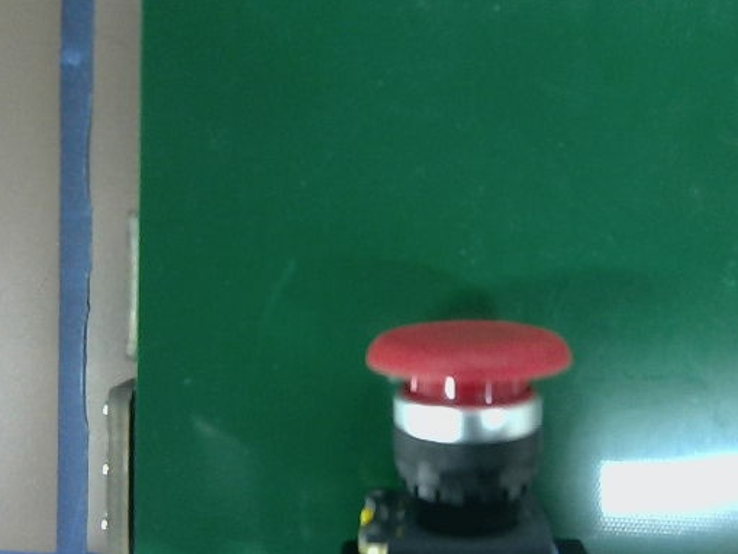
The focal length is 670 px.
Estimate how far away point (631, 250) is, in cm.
14.9
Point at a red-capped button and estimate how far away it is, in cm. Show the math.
Position in the image: (464, 363)
Endpoints: (367, 362), (570, 362)
Apparent size = 570 - 367 = 203 px
True size ~ 4.0 cm
Distance = focal length * true size / apparent size = 670 * 4.0 / 203 = 13.2 cm
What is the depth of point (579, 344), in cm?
15.2
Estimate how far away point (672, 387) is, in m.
0.153
